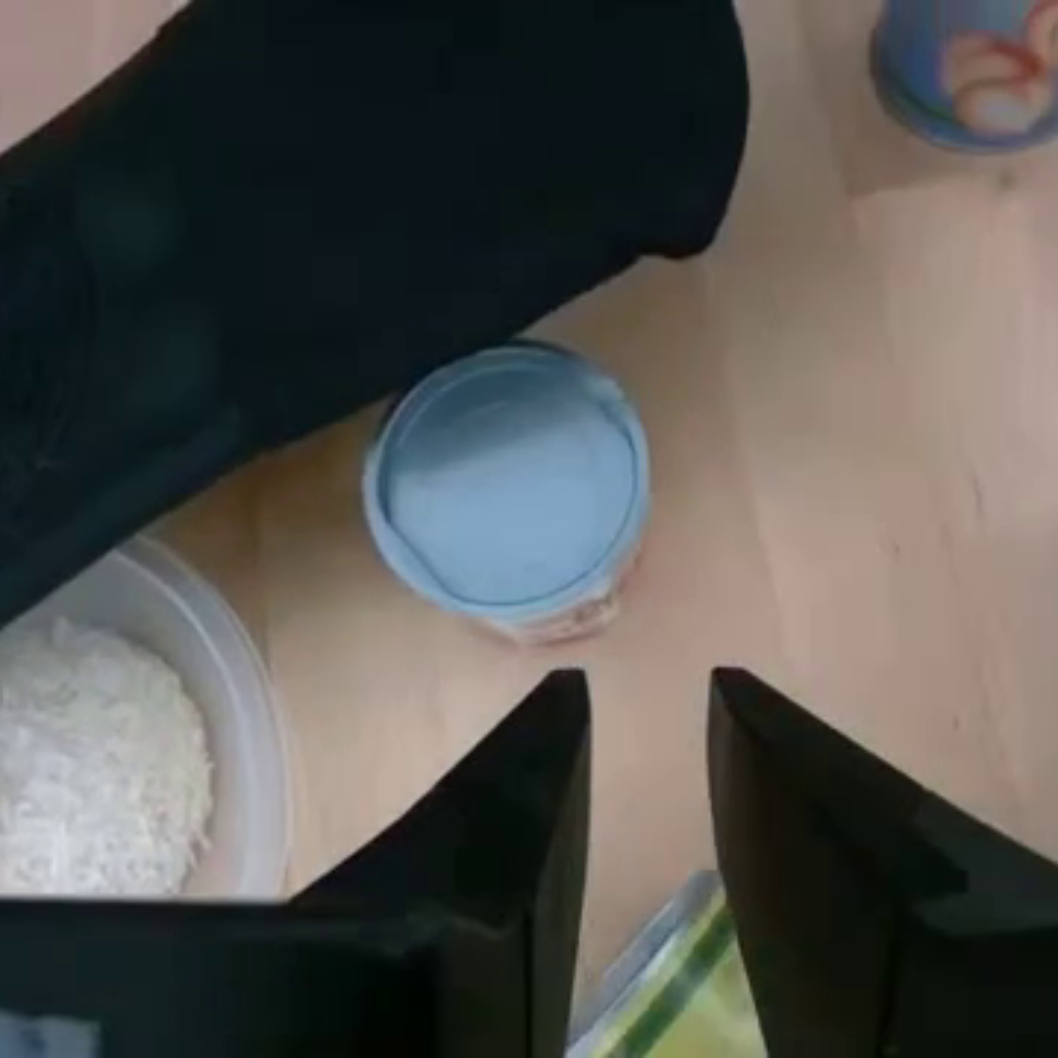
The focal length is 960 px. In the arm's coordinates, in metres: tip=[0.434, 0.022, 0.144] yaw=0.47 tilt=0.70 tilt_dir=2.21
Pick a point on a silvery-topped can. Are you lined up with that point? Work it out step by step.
Silvery-topped can: pixel (988, 63)
Spot straight below the gripper: (677, 797)
Error right in the image ≈ 0.091 m
Error up in the image ≈ 0.179 m
Image right, in the arm's axes = (cos(yaw), sin(yaw)) = (cos(0.47), sin(0.47)) = (0.892, 0.453)
Image up, in the arm's axes = (-sin(yaw), cos(yaw)) = (-0.453, 0.892)
Move = error right * image right + error up * image up = 0.091 * (0.892, 0.453) + 0.179 * (-0.453, 0.892) = (0.000, 0.201) m
New position = tip + move = (0.434, 0.022) + (0.000, 0.201) = (0.434, 0.223) m
Distance to move = sqrt(0.000^2 + 0.201^2) = 0.201 m
Lined up (within 0.02 m)? 0.201 >= 0.02, so no
